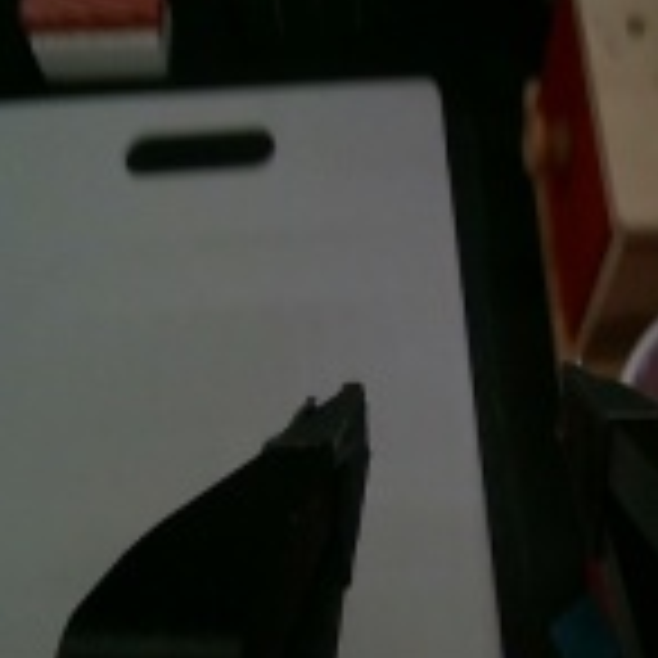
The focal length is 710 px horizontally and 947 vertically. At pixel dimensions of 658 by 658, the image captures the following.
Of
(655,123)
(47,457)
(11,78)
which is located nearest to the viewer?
(655,123)

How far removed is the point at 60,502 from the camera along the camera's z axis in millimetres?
302

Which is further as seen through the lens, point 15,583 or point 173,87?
point 173,87

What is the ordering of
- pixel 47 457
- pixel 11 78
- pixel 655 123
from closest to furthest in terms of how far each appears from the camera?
pixel 655 123 → pixel 47 457 → pixel 11 78

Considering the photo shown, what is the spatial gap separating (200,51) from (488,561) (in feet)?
0.831

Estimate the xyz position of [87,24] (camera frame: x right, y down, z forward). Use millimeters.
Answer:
(-122, -117, 379)

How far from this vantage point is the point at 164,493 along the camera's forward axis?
299 mm

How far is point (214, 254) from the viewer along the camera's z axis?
0.338 metres

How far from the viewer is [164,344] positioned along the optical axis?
0.323 meters

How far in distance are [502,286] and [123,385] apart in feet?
0.561

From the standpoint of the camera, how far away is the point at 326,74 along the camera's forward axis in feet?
1.250

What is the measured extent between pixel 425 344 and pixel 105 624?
0.804 ft

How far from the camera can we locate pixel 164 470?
0.302m

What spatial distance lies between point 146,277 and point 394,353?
11.7 cm

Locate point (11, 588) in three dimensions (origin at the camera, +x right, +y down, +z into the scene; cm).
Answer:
(-12.2, 7.5, 29.1)

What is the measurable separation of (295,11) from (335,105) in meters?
0.052

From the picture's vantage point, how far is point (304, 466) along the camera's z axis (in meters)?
0.107

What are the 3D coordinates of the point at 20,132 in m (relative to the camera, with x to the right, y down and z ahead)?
(-0.152, -0.073, 0.373)

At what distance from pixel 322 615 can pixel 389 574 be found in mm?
170

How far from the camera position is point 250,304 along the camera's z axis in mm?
326

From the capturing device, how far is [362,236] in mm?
334

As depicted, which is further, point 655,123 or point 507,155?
point 507,155

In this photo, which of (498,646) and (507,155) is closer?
(498,646)
